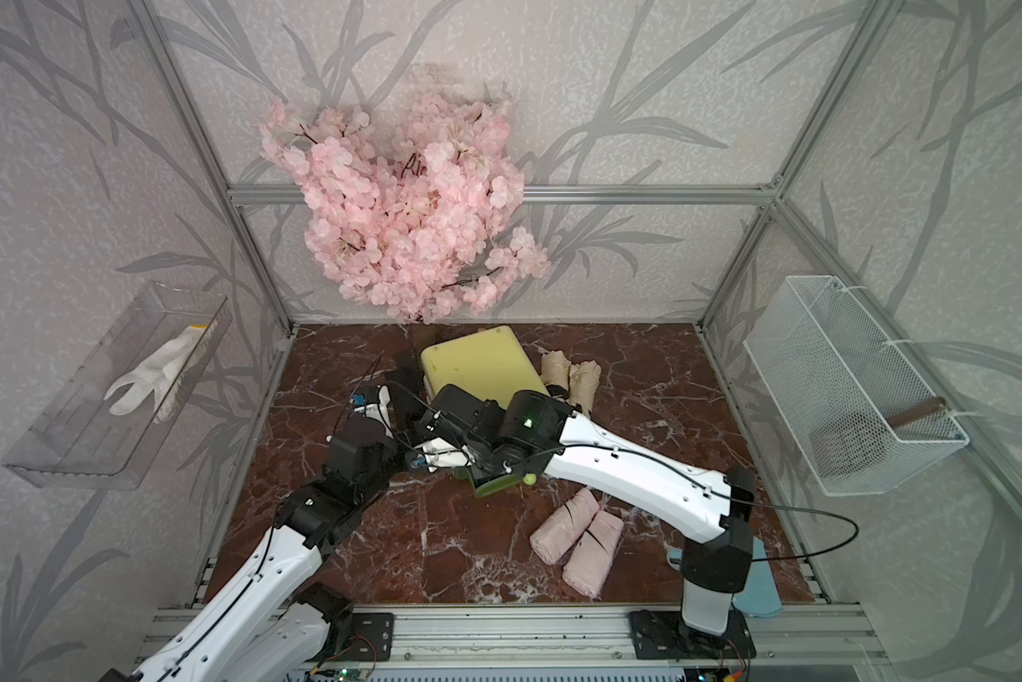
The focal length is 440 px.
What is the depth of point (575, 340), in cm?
120.1
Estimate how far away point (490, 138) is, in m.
0.710
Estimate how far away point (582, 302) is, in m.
1.230
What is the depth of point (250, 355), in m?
1.101
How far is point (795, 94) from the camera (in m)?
0.832
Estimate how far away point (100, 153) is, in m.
0.667
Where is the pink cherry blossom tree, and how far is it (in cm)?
(420, 210), 71.5 cm
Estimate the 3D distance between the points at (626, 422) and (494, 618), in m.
0.514
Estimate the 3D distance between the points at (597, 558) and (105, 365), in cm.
87.8
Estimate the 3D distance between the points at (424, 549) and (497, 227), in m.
0.613
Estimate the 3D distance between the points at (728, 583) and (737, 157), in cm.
85.1
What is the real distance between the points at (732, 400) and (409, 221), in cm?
90.8
